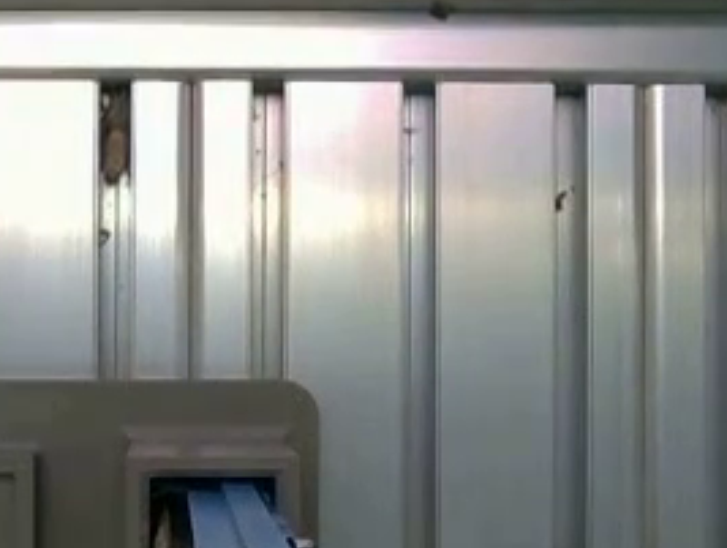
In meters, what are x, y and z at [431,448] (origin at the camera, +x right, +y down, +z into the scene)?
(0.017, 0.046, 0.291)

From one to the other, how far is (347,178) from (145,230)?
0.055 metres

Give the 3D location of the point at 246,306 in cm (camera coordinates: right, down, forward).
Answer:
(-3.1, 0.9, 28.4)

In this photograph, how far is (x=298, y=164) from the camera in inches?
11.34

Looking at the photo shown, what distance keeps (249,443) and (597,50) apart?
140 mm

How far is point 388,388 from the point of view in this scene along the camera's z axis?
28.9 centimetres

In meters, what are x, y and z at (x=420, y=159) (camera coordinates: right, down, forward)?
(0.014, -0.030, 0.297)

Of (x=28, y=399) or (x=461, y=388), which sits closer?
(x=28, y=399)

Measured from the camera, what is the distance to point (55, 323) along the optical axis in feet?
0.900

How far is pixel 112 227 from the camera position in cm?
28.1

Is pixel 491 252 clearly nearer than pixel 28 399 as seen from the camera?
No

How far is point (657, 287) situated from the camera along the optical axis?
30.4cm

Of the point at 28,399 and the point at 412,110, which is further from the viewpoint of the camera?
the point at 412,110

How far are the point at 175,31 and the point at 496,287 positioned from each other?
0.356 feet

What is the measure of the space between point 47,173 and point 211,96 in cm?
4.8

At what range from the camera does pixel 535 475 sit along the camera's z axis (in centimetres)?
29.4

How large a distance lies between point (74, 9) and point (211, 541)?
0.159 m

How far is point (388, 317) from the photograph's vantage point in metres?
0.290

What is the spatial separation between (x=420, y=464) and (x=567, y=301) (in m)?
0.059

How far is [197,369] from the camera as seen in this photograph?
28.1 cm

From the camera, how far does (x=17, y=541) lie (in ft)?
0.833
